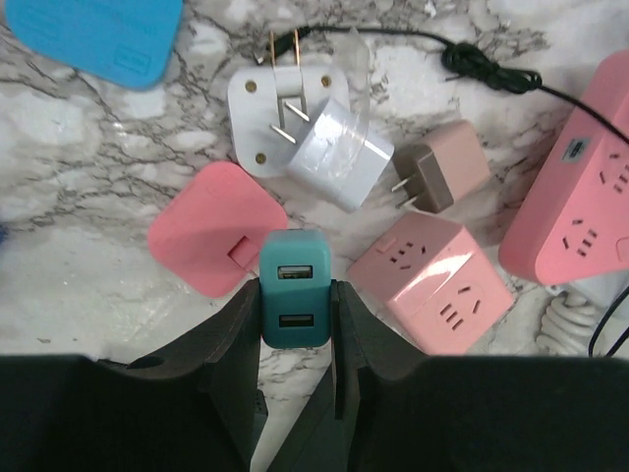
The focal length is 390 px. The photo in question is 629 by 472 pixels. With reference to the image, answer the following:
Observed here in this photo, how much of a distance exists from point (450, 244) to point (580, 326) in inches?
8.16

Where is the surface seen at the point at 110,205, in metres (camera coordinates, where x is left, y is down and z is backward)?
(0.109, -0.019, -0.202)

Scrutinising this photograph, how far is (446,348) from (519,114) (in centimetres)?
16.7

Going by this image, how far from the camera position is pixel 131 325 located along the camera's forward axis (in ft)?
0.713

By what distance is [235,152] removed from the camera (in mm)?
199

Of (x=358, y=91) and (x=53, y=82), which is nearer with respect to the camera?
(x=53, y=82)

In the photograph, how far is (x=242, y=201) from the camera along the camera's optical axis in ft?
0.674

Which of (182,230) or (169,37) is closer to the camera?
(169,37)

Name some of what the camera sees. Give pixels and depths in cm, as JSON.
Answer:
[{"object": "glossy teal two-port USB charger", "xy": [295, 269], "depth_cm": 14.0}]

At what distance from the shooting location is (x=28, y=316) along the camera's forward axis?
0.662 ft

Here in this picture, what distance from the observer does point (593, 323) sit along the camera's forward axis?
0.320 metres

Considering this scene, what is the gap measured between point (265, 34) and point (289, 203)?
0.092m

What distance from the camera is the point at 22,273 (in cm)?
19.7

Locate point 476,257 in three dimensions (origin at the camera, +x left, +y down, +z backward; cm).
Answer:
(-8.3, 0.9, -20.1)

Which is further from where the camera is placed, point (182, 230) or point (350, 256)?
point (350, 256)

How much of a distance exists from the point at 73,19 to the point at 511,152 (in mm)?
262

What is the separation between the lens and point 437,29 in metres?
0.231

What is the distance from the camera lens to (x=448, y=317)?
8.02 inches
